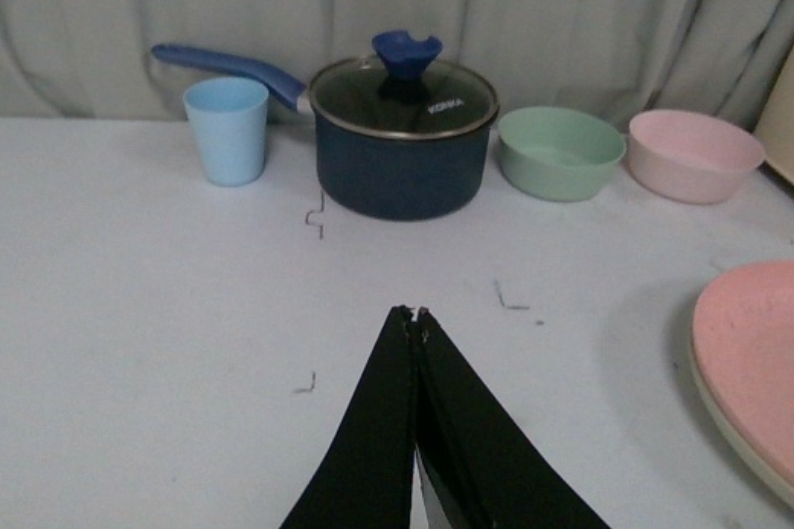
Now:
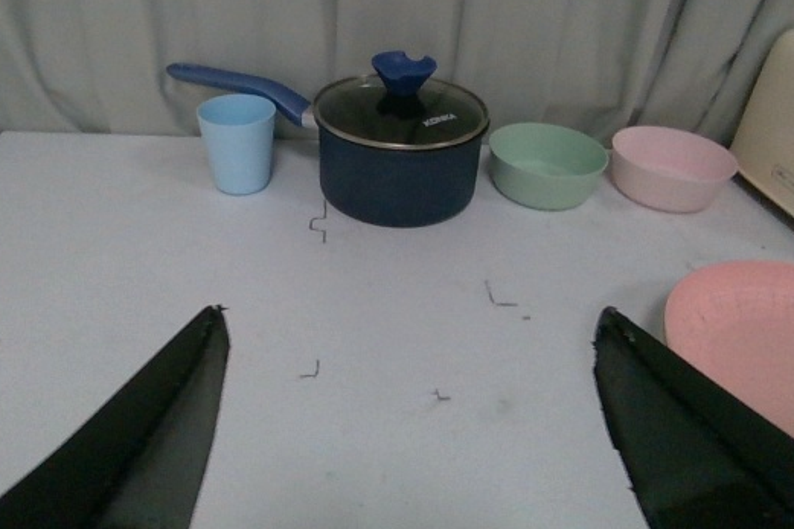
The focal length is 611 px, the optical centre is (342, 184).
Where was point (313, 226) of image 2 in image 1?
[309, 220]
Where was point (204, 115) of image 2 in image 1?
[192, 101]
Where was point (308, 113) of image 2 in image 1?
[304, 98]
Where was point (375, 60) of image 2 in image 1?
[376, 41]
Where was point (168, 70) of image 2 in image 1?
[153, 52]
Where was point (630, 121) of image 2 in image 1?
[647, 104]
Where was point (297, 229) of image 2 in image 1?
[293, 224]
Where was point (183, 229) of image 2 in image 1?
[170, 224]
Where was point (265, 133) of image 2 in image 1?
[258, 120]
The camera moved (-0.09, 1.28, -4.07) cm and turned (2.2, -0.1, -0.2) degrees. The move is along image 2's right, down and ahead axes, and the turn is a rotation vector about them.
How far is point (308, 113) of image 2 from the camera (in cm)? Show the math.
Match in image 1: (304, 98)
Lens distortion: small
With the camera's turn undone = (304, 98) rotated by (-2.2, 0.1, 0.2) degrees = (306, 122)
Disparity in y = 122 - 113 = 9 px, too small to triangulate
Estimated depth ≈ 60.9 cm
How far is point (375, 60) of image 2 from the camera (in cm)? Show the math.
Match in image 1: (376, 41)
Lens distortion: small
With the camera's turn undone = (376, 41) rotated by (-2.2, 0.1, 0.2) degrees = (377, 66)
Disparity in y = 66 - 60 = 6 px, too small to triangulate
Estimated depth ≈ 56.1 cm
